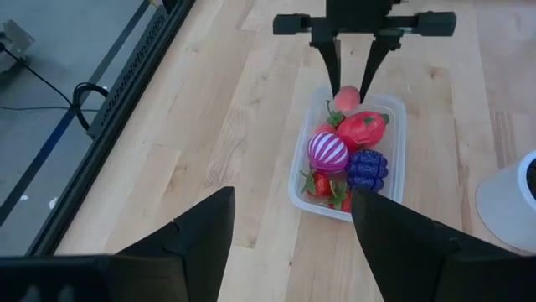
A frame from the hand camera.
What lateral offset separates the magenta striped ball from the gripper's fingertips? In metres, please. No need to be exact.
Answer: Right 0.06 m
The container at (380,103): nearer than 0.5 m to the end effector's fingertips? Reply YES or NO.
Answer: YES
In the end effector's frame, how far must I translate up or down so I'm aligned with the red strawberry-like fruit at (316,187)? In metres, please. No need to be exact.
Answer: Down 0.09 m
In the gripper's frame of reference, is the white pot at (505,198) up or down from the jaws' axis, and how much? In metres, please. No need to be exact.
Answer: Down 0.08 m
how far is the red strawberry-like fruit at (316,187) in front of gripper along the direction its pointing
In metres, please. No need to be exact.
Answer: 0.20 m
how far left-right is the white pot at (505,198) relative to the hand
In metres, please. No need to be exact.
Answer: Right 0.24 m
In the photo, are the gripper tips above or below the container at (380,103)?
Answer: Below
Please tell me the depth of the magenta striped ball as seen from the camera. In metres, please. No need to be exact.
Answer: 0.32 m
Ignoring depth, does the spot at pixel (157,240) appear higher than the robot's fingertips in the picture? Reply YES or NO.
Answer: NO
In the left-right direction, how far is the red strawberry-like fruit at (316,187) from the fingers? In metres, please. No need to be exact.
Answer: Right 0.05 m
